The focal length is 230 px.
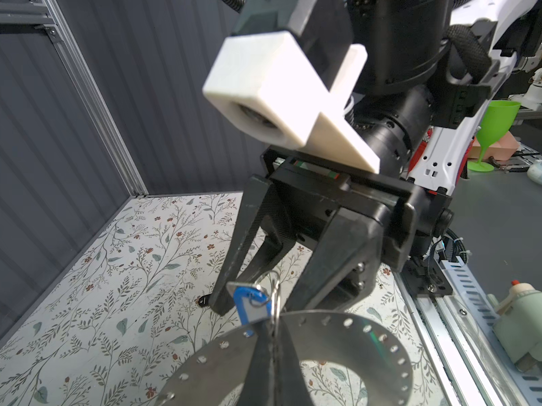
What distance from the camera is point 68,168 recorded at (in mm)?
576

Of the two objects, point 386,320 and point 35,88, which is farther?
point 35,88

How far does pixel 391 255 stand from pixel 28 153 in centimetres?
69.9

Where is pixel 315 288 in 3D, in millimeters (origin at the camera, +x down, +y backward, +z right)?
(37, -106, 21)

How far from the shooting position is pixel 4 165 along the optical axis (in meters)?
0.450

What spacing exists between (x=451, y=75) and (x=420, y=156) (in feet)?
0.780

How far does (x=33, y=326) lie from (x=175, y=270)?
0.258 m

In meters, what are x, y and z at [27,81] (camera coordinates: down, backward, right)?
(-0.244, -0.493, -0.521)

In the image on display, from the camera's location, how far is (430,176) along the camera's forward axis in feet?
1.182

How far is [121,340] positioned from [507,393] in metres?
0.564

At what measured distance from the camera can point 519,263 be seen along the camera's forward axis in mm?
422

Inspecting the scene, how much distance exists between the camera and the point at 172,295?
447 mm

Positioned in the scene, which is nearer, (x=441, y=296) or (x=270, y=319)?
(x=270, y=319)

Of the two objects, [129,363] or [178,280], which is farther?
[178,280]

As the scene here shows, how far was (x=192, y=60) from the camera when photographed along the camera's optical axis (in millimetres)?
572

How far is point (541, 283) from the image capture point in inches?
15.28

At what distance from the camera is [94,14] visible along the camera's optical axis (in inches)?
21.11

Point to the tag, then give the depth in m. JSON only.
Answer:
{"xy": [246, 309], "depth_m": 0.109}
